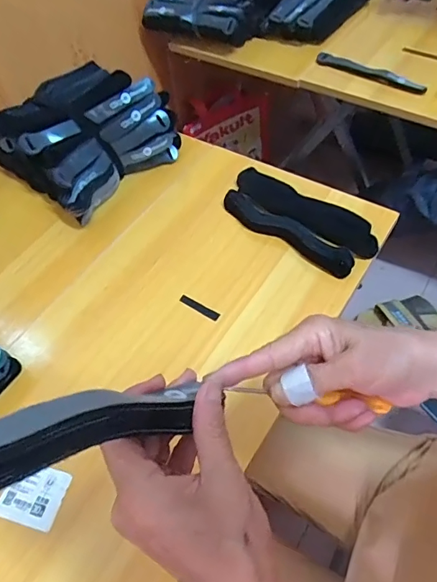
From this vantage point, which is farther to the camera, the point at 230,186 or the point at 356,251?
the point at 230,186

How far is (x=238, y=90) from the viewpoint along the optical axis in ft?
3.48

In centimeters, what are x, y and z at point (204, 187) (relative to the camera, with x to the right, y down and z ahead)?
(-1.9, -14.6, 60.9)

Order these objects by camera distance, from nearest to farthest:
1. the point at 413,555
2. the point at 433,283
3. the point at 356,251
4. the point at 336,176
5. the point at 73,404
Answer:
the point at 73,404, the point at 413,555, the point at 356,251, the point at 433,283, the point at 336,176

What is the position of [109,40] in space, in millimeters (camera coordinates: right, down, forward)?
(-214, -495, 853)

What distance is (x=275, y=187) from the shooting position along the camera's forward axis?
58.0 cm

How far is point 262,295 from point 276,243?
0.08 m

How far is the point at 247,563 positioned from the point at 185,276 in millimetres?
357

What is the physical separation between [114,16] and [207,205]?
1.659 feet

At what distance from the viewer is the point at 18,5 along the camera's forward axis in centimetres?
66.0

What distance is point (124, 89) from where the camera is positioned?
0.59 m

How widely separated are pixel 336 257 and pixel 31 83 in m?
0.59

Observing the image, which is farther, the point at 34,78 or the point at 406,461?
the point at 34,78

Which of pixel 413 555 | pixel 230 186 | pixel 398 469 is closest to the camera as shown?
pixel 413 555

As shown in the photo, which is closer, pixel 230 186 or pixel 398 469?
pixel 398 469

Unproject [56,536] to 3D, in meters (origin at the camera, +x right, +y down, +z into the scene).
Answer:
(-0.139, 0.212, 0.392)

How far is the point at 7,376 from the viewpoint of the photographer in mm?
471

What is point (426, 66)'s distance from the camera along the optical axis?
73.9 cm

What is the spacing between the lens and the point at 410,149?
1.14 metres

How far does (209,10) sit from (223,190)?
0.41 meters

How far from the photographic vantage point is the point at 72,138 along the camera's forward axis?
580 mm

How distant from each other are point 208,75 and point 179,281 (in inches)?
26.66

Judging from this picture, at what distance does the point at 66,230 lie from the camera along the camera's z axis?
603 millimetres
